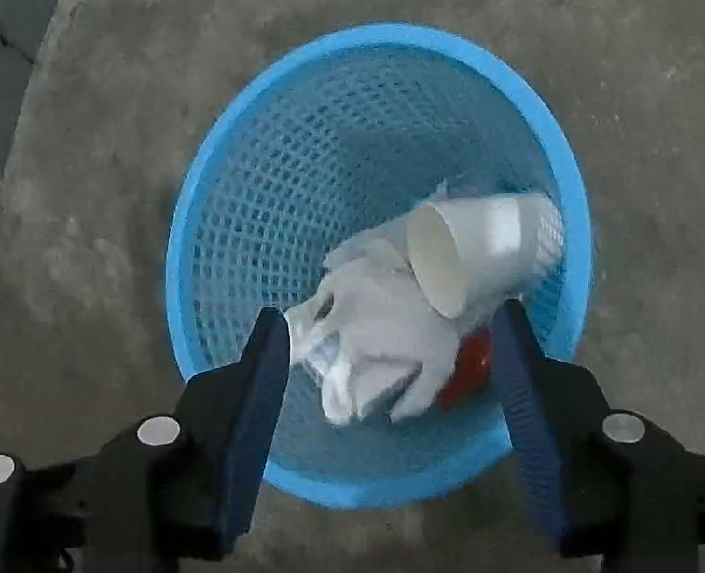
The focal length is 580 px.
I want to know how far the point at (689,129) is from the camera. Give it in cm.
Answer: About 37.5 centimetres
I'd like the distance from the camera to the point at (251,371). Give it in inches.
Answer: About 4.0 inches
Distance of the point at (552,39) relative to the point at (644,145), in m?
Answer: About 0.126 metres
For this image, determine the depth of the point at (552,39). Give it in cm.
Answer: About 43.7 centimetres
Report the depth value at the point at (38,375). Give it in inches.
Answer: About 31.5 inches
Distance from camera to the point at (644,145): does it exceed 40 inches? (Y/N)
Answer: N
